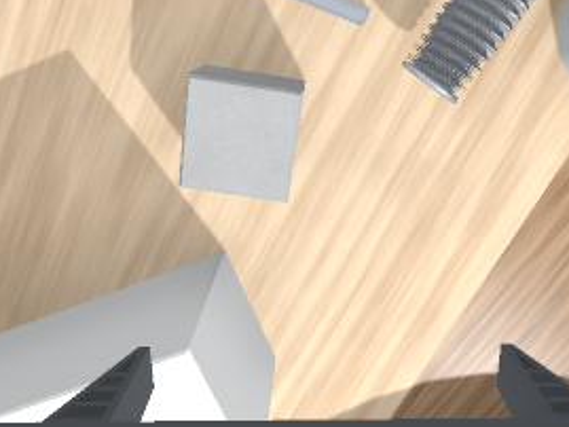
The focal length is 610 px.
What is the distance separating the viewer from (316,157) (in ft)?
0.67

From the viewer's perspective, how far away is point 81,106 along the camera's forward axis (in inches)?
8.02

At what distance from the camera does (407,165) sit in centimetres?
20.4

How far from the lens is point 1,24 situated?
0.647ft

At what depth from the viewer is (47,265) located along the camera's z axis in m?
0.22

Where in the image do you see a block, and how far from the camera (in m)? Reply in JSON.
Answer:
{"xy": [240, 132], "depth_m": 0.171}

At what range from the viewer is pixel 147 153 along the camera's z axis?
207mm

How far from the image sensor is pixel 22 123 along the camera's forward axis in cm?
20.6
